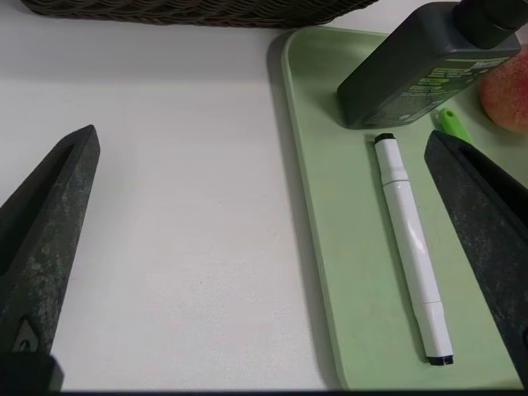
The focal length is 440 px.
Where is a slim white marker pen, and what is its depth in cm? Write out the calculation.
Location: (395, 179)
Edge pixels: (384, 134), (442, 365)
Apparent size = sqrt((442 - 384)**2 + (365 - 134)**2) = 238 px
Real size ~ 15.2 cm
Distance from the camera = focal length * real size / apparent size = 440 * 15.2 / 238 = 28.1 cm
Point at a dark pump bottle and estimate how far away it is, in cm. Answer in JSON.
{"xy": [453, 41], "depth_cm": 23.9}
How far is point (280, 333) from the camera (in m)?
0.256
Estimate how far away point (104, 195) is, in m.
0.258
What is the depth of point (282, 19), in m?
0.326
